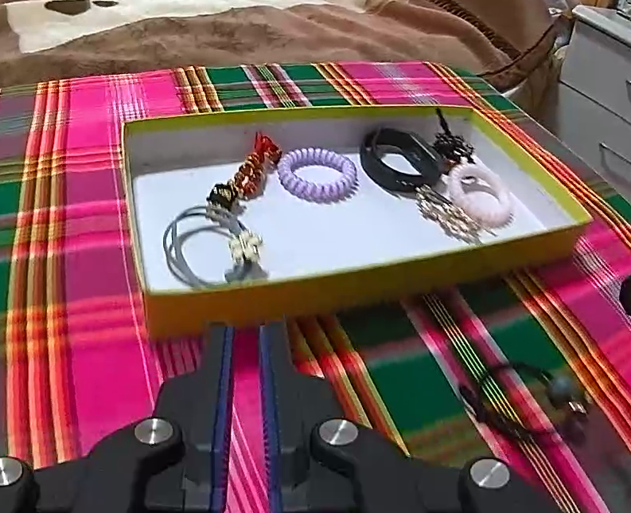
[INFO] the surface at (25, 225) depth: 25cm
[INFO] the surface at (150, 34) depth: 62cm
[INFO] the surface at (62, 438) depth: 17cm
[INFO] the surface at (590, 33) depth: 79cm
